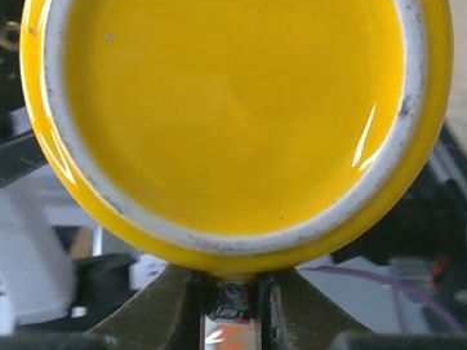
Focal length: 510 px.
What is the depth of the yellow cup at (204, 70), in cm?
10.5
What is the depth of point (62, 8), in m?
0.100
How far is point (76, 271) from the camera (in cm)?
51.5
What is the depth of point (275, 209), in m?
0.110
